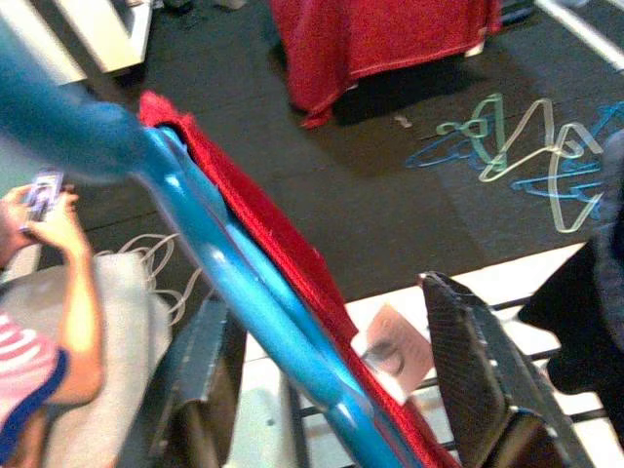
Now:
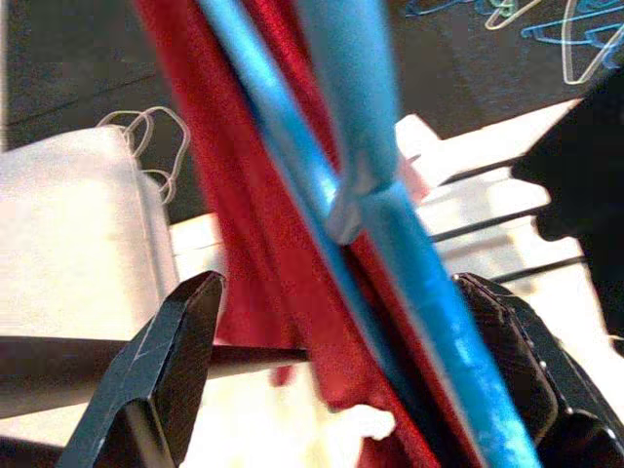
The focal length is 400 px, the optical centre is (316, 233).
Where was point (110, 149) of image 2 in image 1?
[128, 274]
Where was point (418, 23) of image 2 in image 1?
[419, 173]
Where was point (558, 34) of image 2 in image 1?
[545, 188]
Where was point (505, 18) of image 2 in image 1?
[496, 172]
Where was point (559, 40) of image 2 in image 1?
[547, 193]
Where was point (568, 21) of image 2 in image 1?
[553, 178]
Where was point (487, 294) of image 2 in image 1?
on the gripper
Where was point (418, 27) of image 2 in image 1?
[420, 177]
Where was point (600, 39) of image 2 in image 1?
[584, 195]
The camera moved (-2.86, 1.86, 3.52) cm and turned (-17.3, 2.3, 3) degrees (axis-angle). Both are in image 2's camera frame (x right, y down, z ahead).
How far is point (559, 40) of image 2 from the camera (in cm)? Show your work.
Same point in image 1: (547, 193)
Lens distortion: small
Corrected for the turn = (547, 193) rotated by (17.3, -2.3, -3) degrees = (539, 53)
Disparity in x = 539 − 559 = -20 px
Pixels from centre = 539 − 316 = 223 px
Depth = (focal length × move right − pixels from centre × move ahead) / disparity = (400 × (-2.86) − 223 × 3.52) / (-20) = (-1144 − 784.96) / (-20) = -1928.96 / (-20) = 96.4 cm
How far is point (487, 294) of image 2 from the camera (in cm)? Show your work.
Same point in image 1: it moves with the camera, so can't triangulate
Depth ≈ 8.5 cm
